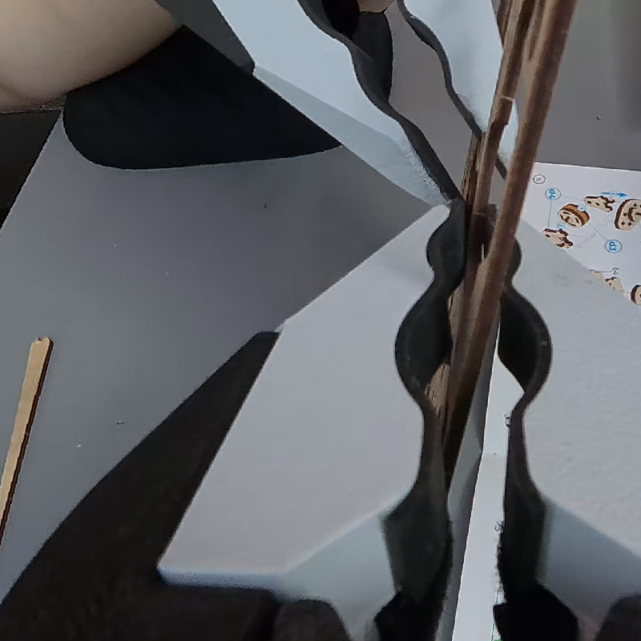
1. Let me know how far beyond pixel (342, 575) pixel (512, 5) sits along the viewing direction.
A: 3.9 cm
B: 1.9 cm
A
2. Between pixel (126, 77) and pixel (147, 506), which is at greater depth?
A: pixel (126, 77)
B: pixel (147, 506)
A
3. How far into the scene is pixel (535, 272), counting from the camera?
A: 20.2 cm
B: 78.9 cm
C: 40.0 cm
D: 10.3 cm
D
